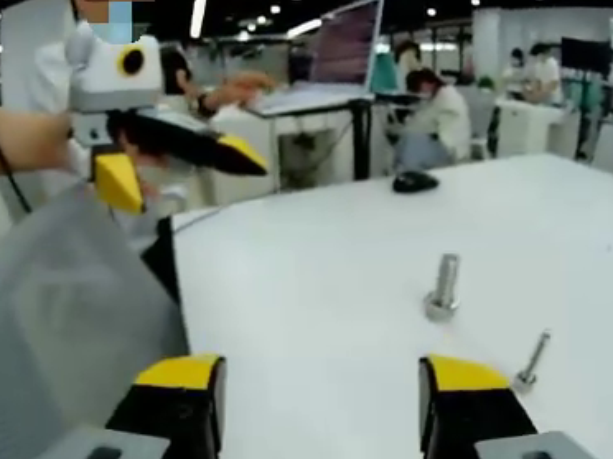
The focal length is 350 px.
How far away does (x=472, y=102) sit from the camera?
7.706 feet

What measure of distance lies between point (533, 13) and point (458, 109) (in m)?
4.032

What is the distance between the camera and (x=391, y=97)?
1.981 m

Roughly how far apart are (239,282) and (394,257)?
20.0 cm

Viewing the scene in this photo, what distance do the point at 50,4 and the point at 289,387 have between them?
4483 mm

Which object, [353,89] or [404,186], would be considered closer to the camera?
[404,186]

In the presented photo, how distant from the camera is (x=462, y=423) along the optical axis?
2.69 inches

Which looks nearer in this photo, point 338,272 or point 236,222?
point 338,272

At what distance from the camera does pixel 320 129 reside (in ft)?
7.734

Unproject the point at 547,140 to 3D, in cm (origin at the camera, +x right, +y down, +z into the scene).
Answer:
(255.2, -89.8, 295.5)

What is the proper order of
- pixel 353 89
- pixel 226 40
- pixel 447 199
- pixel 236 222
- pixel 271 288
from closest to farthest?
pixel 271 288, pixel 236 222, pixel 447 199, pixel 353 89, pixel 226 40

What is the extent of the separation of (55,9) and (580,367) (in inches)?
183.21

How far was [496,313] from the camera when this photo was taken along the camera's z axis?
0.322 metres

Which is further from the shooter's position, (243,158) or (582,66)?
(582,66)

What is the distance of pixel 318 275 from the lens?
0.418 metres

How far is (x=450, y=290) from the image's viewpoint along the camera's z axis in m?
0.326

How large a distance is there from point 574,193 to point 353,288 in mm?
634

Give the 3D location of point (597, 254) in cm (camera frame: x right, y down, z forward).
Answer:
(44.1, 4.7, 39.4)

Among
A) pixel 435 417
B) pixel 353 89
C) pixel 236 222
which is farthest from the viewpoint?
pixel 353 89

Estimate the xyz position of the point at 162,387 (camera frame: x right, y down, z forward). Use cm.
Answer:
(-4.0, 4.4, 8.4)

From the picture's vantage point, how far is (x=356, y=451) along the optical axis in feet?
0.667

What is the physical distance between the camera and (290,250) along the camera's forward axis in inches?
18.80

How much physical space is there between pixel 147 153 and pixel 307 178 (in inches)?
101.05
